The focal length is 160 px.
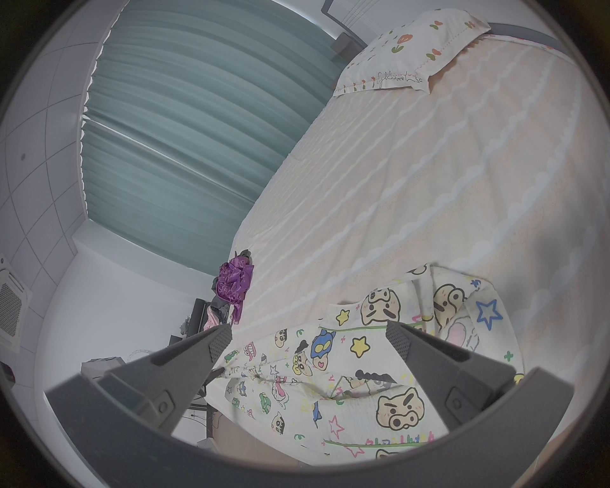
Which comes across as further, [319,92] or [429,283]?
[319,92]

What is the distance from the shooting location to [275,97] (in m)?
1.03

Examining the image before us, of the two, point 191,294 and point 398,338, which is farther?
point 191,294

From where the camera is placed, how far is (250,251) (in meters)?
0.81

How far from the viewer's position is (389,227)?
0.22 metres

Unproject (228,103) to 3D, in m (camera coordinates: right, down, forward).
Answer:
(-0.616, -1.149, 1.004)

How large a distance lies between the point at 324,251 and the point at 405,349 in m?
0.26

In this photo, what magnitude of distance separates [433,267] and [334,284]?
154mm

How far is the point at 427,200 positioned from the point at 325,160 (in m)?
0.39

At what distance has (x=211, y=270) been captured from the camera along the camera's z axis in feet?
7.89

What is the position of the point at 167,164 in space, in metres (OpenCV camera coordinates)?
(-1.366, -0.800, 1.244)

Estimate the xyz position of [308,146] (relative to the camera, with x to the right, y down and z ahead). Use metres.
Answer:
(0.019, -0.499, 0.761)

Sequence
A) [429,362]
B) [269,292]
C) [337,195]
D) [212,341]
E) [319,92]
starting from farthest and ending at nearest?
1. [319,92]
2. [269,292]
3. [337,195]
4. [212,341]
5. [429,362]

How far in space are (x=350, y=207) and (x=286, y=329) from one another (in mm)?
271

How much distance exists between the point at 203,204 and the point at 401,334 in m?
2.00

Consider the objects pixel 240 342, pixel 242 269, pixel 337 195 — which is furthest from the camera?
pixel 242 269

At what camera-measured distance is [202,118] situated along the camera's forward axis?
1042 mm

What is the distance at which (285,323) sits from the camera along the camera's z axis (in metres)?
0.33

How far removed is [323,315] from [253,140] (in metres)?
1.51

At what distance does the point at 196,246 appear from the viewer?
2.02 m

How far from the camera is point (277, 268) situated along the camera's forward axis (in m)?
0.46

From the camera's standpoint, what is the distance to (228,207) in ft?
5.56

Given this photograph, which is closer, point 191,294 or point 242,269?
point 242,269
